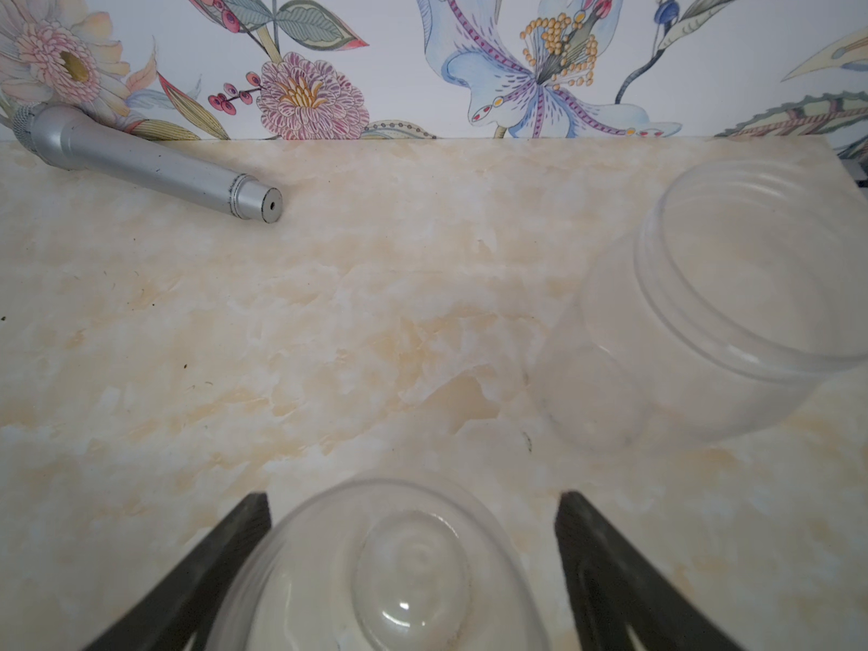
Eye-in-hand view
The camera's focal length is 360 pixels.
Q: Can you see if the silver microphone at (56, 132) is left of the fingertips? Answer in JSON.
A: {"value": true}
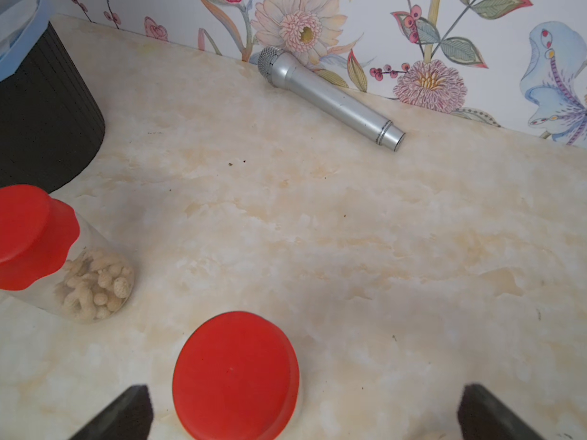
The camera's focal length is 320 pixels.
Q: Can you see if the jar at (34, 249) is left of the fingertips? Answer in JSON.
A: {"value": true}
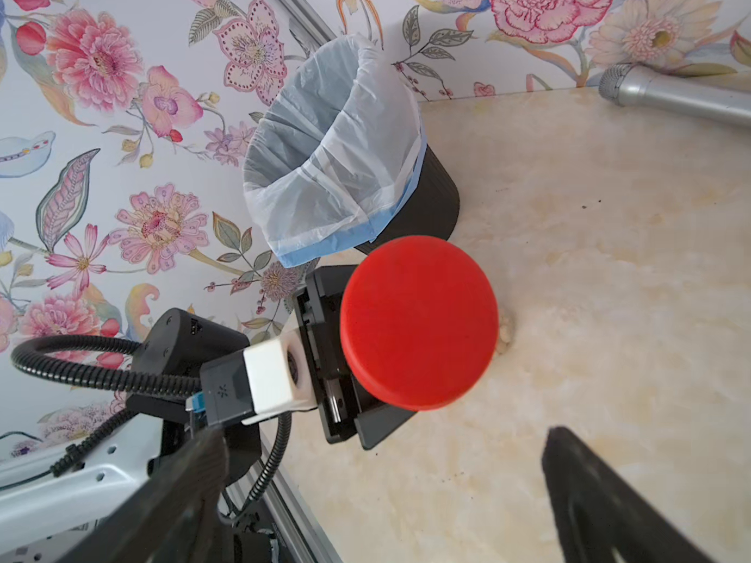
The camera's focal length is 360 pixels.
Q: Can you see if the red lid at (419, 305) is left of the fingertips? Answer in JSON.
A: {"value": false}
